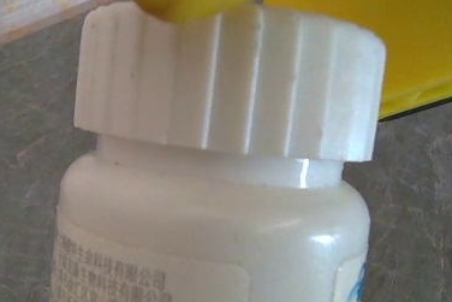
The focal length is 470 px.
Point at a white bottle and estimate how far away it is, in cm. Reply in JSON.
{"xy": [212, 244], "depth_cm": 5.6}
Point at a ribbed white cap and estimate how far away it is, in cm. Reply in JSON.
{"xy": [254, 80], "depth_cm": 5.6}
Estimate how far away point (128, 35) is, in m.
0.061
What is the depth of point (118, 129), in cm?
6.2
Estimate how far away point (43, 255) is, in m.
0.325
